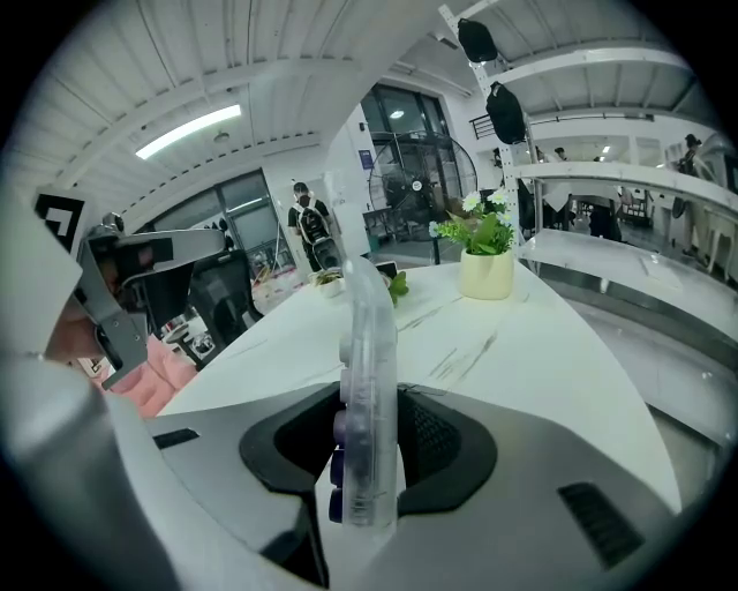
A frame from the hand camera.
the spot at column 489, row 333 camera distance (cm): 20.6
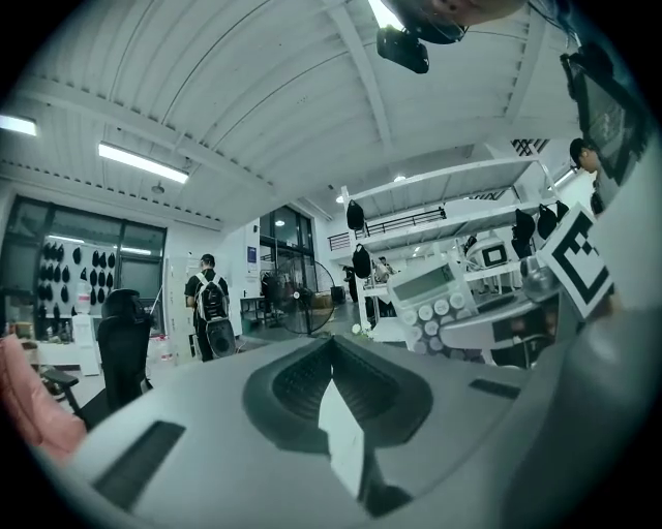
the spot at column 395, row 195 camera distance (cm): 137.9
